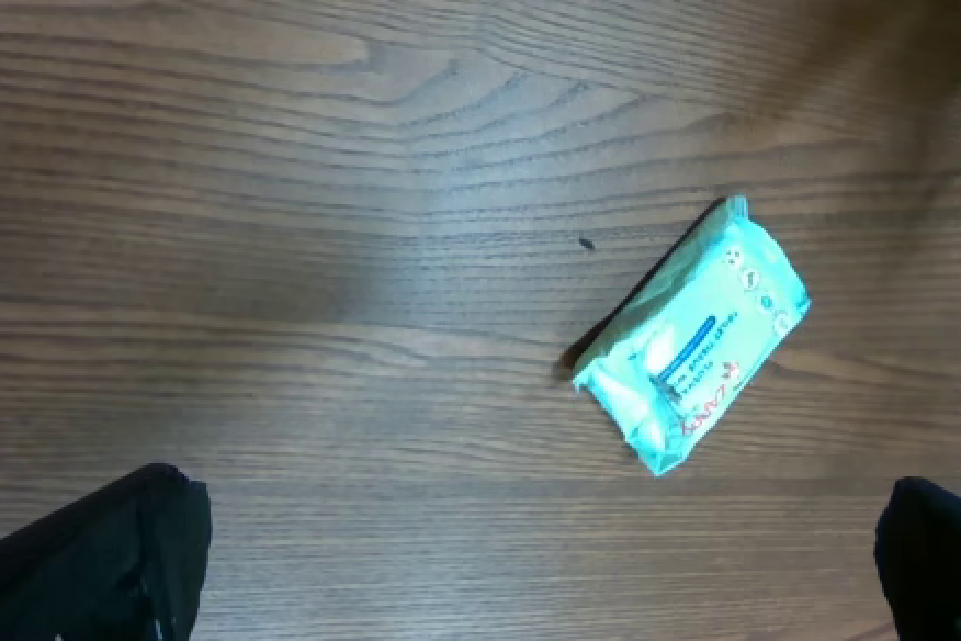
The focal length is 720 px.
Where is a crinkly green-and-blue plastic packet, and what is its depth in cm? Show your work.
Position in the image: (672, 361)
Edge pixels: (616, 423), (778, 247)
Apparent size = sqrt((778 - 616)^2 + (423 - 247)^2) = 239 px
Real size ≈ 12.0 cm
Depth = focal length * real size / apparent size = 720 * 12.0 / 239 = 36.2 cm
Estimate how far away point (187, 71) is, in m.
0.28
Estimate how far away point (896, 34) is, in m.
0.39
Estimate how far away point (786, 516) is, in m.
0.40
